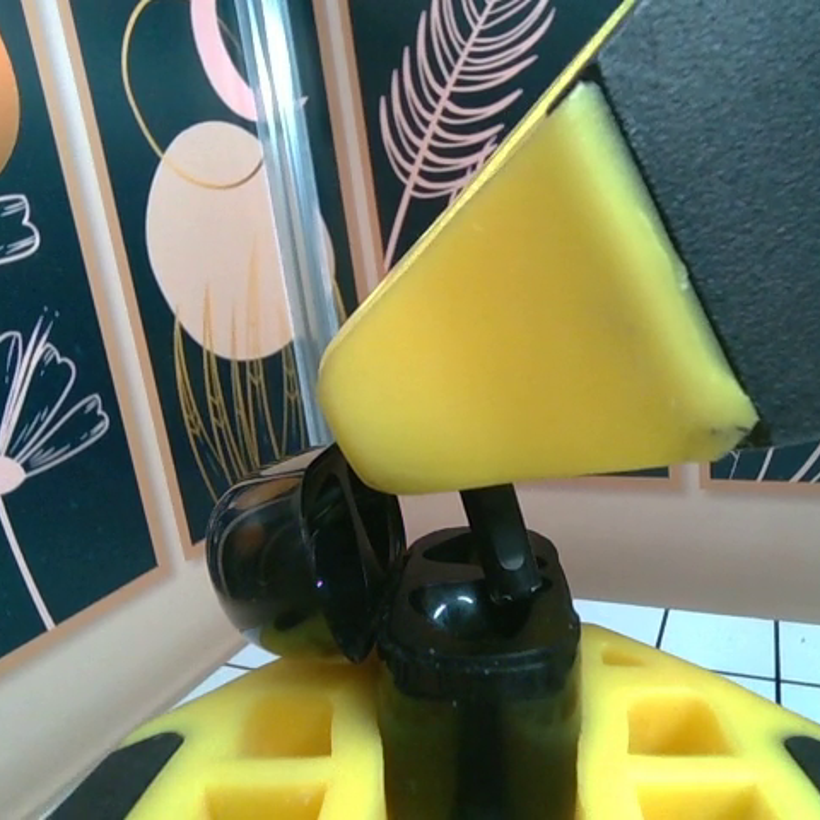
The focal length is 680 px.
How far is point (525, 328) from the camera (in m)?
0.060
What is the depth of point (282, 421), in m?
0.796
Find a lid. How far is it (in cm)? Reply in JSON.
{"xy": [303, 542], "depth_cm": 6.9}
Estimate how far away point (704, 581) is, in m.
0.725
